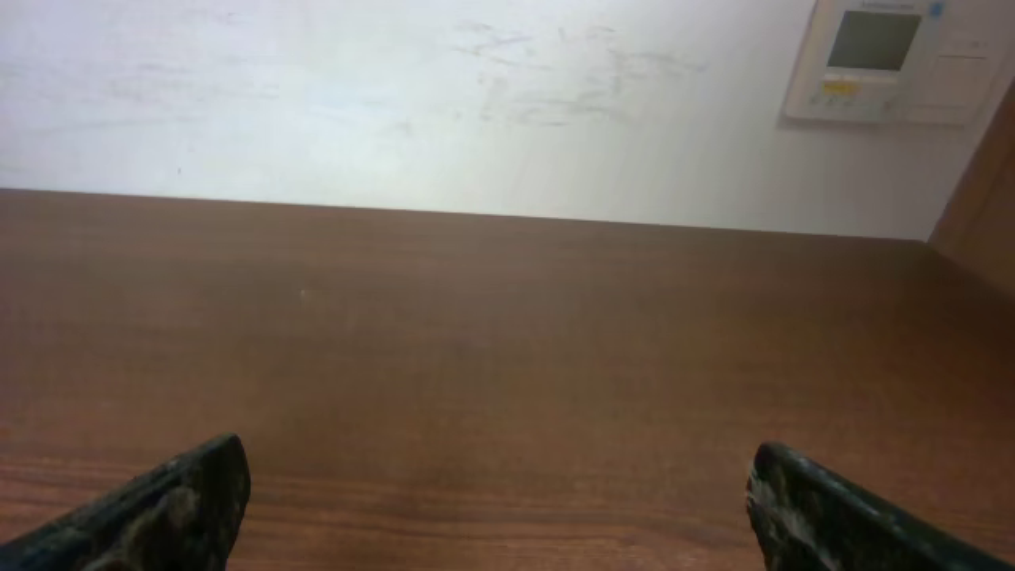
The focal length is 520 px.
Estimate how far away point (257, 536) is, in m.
0.256
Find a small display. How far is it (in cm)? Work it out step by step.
Pixel: (876, 37)
Endpoints: (836, 38), (910, 43)
Size in the image = sqrt((910 - 836)^2 + (43 - 38)^2) = 74 px
Physical size ≈ 8.1 cm
Distance = focal length * physical size / size in the image = 520 * 8.1 / 74 = 56.9 cm
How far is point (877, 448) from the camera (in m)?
0.336
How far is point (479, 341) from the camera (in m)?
0.409
